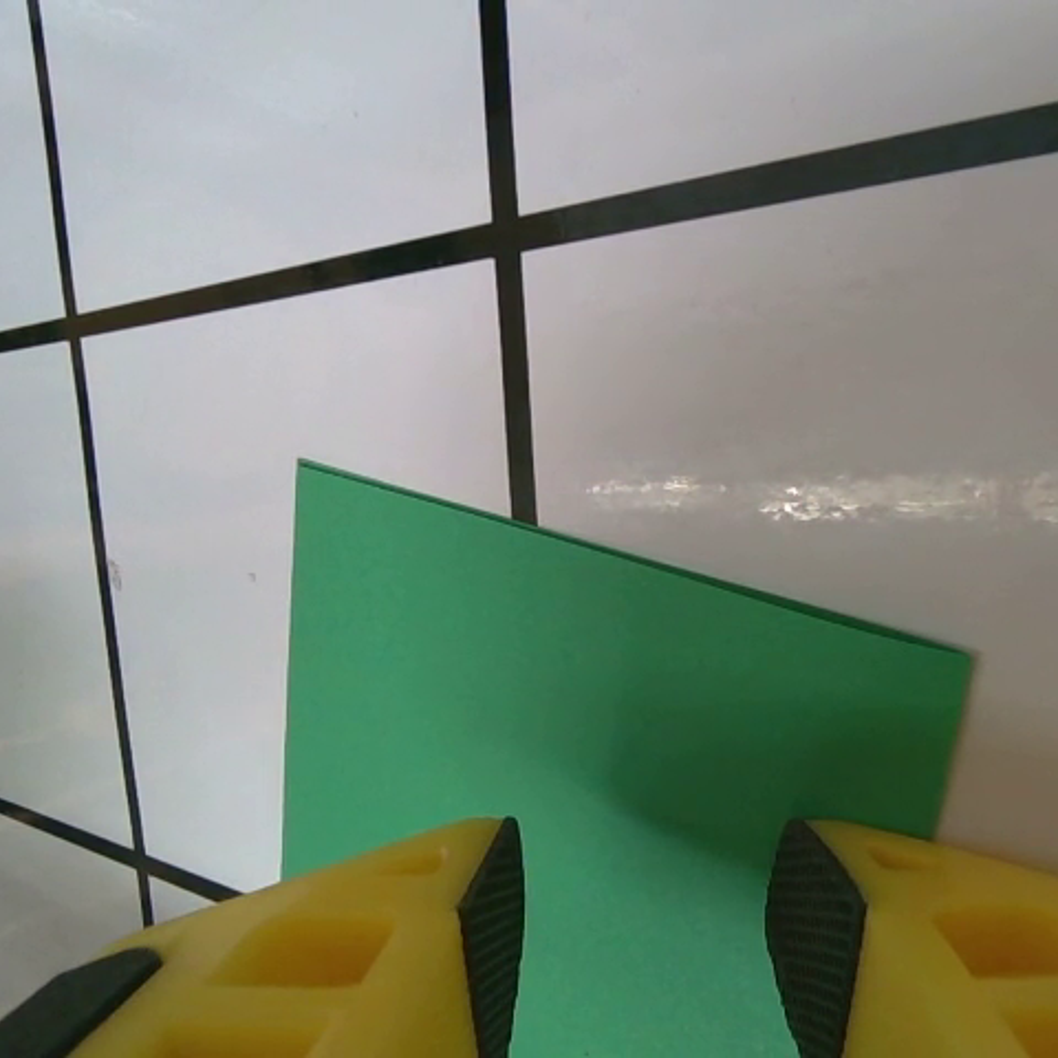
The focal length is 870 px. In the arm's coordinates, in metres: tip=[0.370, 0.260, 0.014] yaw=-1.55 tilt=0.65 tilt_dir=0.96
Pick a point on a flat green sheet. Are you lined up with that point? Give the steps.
Flat green sheet: at (598, 684)
Spot straight below the gripper: (689, 838)
Error right in the picture ≈ -0.012 m
Error up in the picture ≈ 0.016 m
Picture right, in the arm's axes = (cos(yaw), sin(yaw)) = (cos(-1.55), sin(-1.55)) = (0.021, -1.000)
Picture up, in the arm's axes = (-sin(yaw), cos(yaw)) = (1.000, 0.021)
Move = error right × picture right + error up × picture up = -0.012 × (0.021, -1.000) + 0.016 × (1.000, 0.021) = (0.016, 0.012) m
Goal = tip + move = (0.370, 0.260) + (0.016, 0.012) = (0.386, 0.272) m
Length of the move = √(0.016² + 0.012²) = 0.02000 m
Lined up (within 0.02 m)? 0.02000 ≥ 0.02, so no
